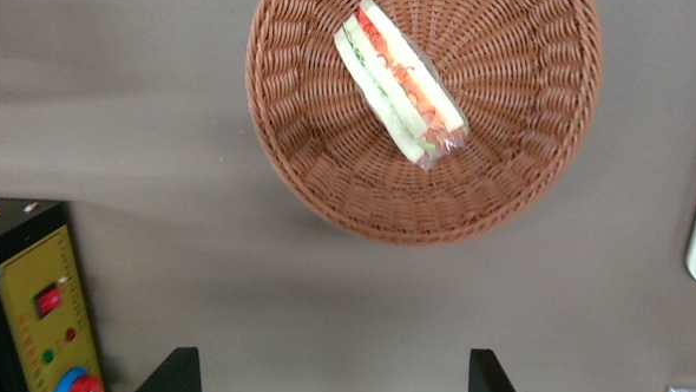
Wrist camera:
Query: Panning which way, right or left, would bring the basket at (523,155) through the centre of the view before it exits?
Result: right
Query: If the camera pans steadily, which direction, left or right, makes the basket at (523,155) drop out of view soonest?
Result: left
